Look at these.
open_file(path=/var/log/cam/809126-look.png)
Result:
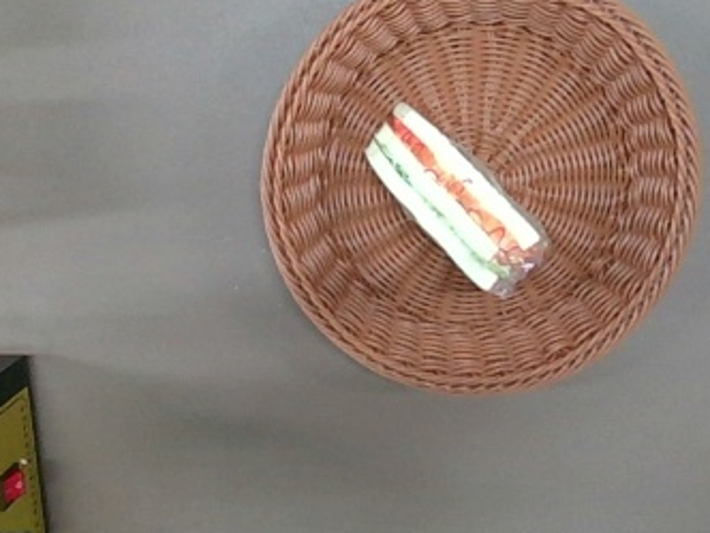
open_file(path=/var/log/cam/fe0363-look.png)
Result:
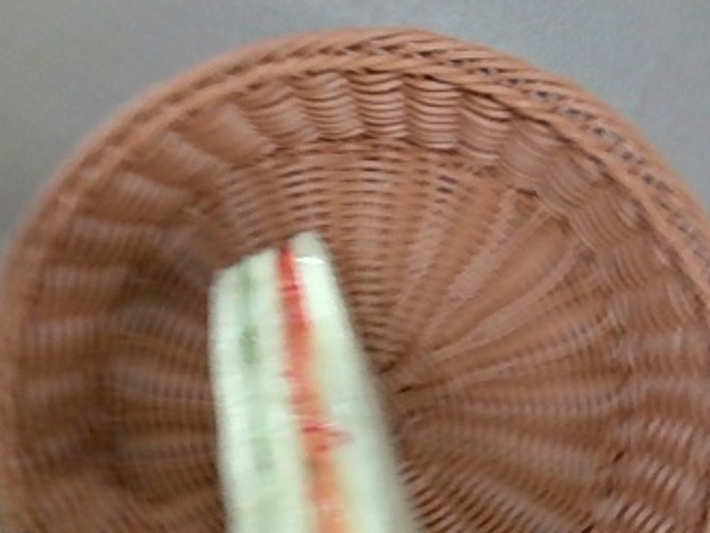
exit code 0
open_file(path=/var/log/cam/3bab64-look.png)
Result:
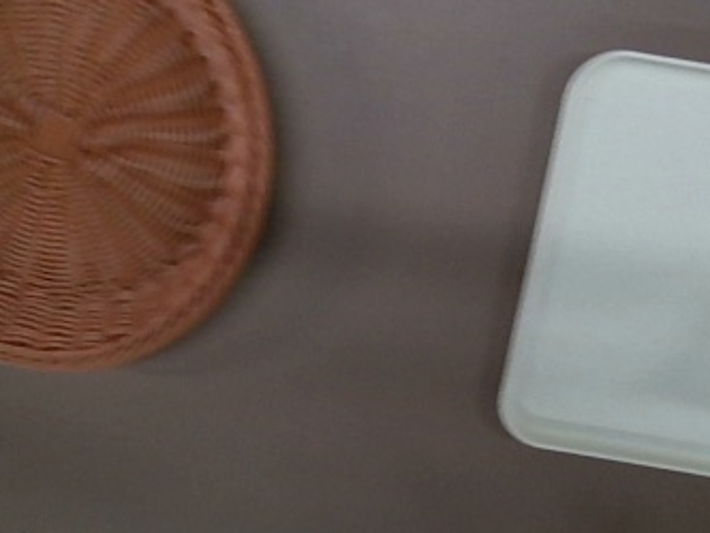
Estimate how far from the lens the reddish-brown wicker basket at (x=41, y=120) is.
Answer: 54 cm
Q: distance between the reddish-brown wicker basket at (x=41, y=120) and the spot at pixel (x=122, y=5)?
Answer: 9 cm
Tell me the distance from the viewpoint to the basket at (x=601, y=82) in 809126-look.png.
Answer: 58 cm
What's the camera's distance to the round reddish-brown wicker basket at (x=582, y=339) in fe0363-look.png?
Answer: 34 cm
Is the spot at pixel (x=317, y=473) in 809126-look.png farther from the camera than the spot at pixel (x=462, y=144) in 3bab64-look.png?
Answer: yep
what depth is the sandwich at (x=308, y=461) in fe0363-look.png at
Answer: 27 cm
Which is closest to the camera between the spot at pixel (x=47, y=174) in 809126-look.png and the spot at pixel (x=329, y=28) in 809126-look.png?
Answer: the spot at pixel (x=329, y=28) in 809126-look.png
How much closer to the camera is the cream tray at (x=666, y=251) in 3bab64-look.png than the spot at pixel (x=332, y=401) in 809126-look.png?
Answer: 12 cm
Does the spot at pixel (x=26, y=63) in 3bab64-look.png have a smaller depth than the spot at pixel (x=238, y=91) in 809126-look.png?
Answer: yep
